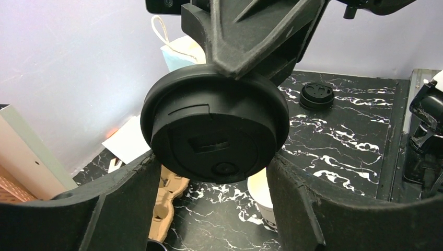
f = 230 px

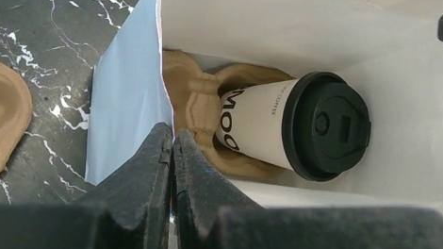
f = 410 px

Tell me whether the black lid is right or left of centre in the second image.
right

